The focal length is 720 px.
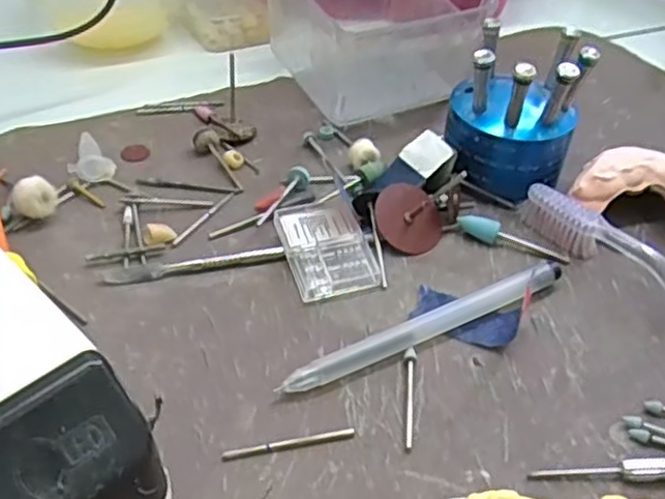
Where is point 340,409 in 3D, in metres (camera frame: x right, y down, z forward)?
(0.003, 0.056, 0.252)

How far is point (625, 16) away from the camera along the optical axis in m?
0.558

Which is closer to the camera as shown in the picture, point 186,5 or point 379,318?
point 379,318

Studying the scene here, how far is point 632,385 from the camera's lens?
267 millimetres

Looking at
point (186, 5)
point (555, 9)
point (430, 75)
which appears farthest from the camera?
point (555, 9)

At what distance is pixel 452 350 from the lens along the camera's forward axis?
274 mm

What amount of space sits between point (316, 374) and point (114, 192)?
0.140m

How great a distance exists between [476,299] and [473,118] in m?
0.090

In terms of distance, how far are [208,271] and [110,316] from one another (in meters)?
0.043

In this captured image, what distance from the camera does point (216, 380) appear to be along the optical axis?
0.847ft

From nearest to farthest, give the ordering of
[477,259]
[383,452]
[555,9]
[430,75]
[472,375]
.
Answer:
[383,452], [472,375], [477,259], [430,75], [555,9]

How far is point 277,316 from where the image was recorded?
0.926 ft

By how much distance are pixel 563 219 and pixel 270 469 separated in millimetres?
169

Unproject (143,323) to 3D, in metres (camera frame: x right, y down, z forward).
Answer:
(-0.072, 0.028, 0.276)

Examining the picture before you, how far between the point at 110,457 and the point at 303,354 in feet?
0.347

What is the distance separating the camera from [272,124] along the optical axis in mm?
383

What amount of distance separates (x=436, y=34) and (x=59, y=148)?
0.641 feet

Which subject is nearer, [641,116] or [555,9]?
[641,116]

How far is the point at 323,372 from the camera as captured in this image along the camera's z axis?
0.256 meters

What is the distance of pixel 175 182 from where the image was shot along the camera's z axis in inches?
13.37

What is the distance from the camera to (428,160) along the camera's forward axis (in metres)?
0.329

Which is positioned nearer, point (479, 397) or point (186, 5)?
point (479, 397)

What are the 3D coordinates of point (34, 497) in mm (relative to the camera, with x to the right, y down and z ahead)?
(-67, 56, 163)
